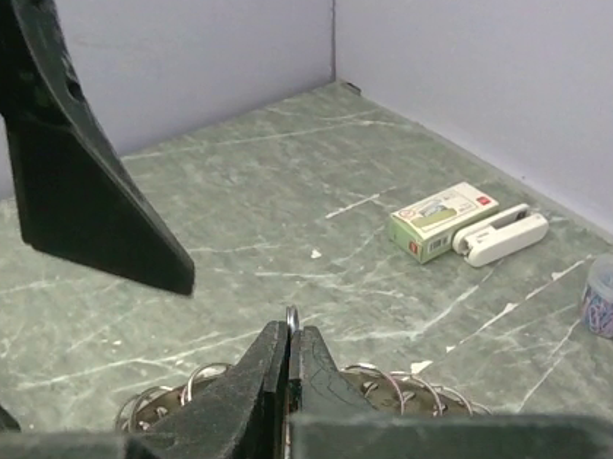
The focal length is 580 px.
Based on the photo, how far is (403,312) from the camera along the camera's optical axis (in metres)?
0.56

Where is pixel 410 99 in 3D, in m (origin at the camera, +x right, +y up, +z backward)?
(0.153, 0.189, -0.852)

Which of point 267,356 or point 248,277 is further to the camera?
point 248,277

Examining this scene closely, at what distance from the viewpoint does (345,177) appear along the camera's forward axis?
2.428 feet

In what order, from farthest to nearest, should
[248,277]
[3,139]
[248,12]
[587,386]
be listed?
[248,12], [3,139], [248,277], [587,386]

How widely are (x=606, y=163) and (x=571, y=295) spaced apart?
0.550 ft

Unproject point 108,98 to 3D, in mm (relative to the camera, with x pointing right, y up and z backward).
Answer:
(-261, 172, -771)

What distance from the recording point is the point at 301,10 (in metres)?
0.88

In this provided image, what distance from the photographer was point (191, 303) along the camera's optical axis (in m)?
0.57

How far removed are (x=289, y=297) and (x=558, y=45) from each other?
398 millimetres

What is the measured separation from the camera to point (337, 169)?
2.470ft

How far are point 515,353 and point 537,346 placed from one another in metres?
0.02

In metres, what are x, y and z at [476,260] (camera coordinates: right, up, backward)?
(0.176, -0.032, -0.589)

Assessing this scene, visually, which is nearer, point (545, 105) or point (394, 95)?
point (545, 105)

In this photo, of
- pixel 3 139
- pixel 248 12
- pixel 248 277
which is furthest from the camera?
pixel 248 12

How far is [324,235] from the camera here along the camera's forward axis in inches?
25.61

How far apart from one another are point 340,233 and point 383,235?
48mm

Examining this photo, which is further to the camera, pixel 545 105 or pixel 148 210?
pixel 545 105

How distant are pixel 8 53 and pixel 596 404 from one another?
0.48m

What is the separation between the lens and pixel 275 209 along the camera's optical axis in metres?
0.69

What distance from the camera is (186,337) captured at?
54.1cm

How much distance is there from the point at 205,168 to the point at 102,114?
6.12 inches

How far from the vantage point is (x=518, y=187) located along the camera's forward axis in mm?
711
